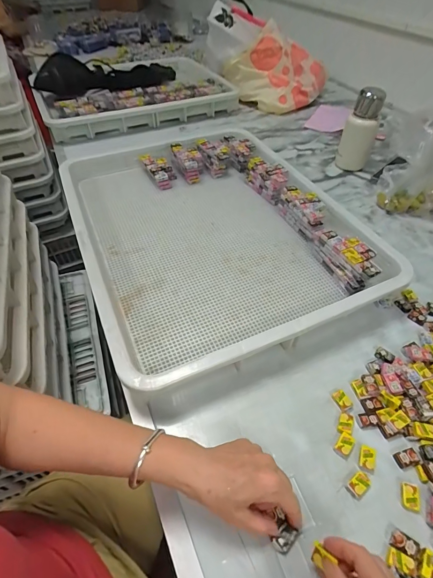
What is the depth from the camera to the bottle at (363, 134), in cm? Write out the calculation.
Edges: (373, 86), (348, 171)
True size across the line of sight ≈ 22.4 cm
Size in the image = sqrt((373 - 348)^2 + (171 - 86)^2) = 89 px
Focal length ≈ 320 px
Depth = focal length * true size / size in the image = 320 * 22.4 / 89 = 80.5 cm
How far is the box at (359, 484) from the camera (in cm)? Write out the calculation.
Edges: (367, 475), (349, 493)
True size across the line of sight ≈ 3.0 cm
Size in the image = sqrt((367 - 349)^2 + (493 - 475)^2) = 25 px
Depth = focal length * true size / size in the image = 320 * 3.0 / 25 = 38.4 cm
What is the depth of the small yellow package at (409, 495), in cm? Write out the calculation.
Edges: (410, 483), (411, 512)
True size across the line of sight ≈ 3.2 cm
Size in the image = sqrt((411 - 410)^2 + (512 - 483)^2) = 29 px
Depth = focal length * true size / size in the image = 320 * 3.2 / 29 = 35.3 cm
